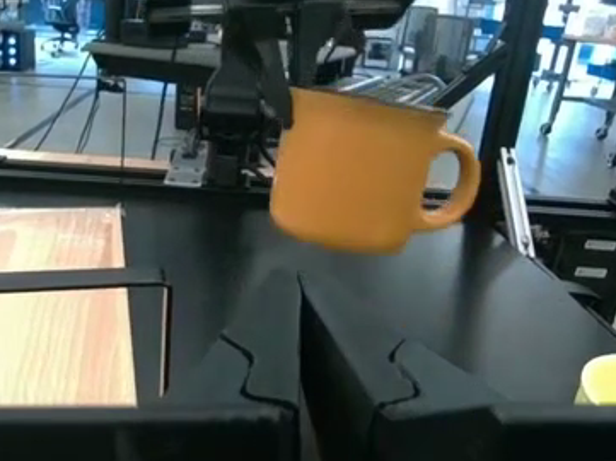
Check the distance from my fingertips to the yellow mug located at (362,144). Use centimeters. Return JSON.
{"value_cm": 21.9}

